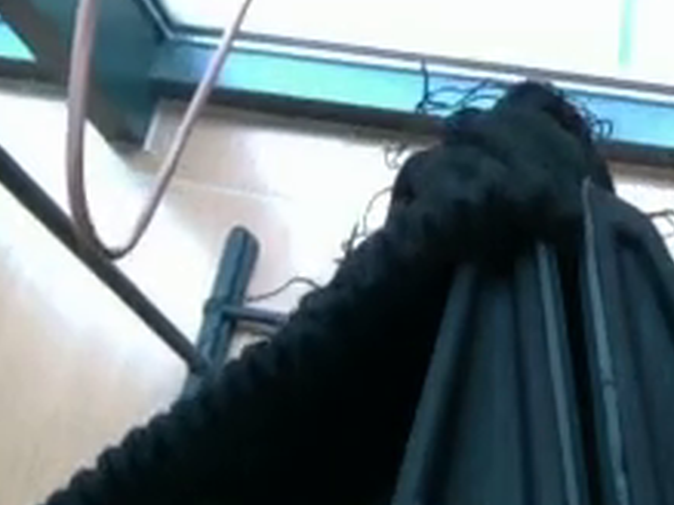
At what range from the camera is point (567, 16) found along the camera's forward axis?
1.327m

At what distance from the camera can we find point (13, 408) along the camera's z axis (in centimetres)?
139.9

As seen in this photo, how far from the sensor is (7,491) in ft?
4.438

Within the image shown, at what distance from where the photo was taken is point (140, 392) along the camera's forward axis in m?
1.370

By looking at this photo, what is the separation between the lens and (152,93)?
5.078 ft

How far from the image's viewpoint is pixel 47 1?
51.28 inches

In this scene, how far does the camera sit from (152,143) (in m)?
1.547

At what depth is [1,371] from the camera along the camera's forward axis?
1.428m
